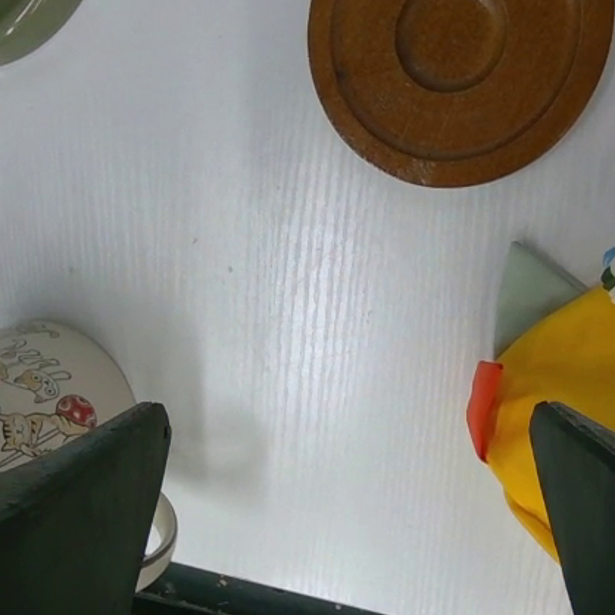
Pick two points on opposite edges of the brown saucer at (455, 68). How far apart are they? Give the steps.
Actual size ≈ 10.1 cm
Edge pixels: (317, 86), (595, 86)
Size in pixels = 595 - 317 = 278 px
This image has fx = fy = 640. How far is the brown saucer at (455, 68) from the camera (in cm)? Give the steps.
Distance from the camera = focal length * actual size / size in pixels = 640 * 10.1 / 278 = 23.3 cm
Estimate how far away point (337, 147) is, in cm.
25.9
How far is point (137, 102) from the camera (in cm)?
27.8
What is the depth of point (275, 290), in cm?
28.2
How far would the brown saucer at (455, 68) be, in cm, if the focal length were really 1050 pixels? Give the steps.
Distance from the camera = focal length * actual size / size in pixels = 1050 * 10.1 / 278 = 38.1 cm
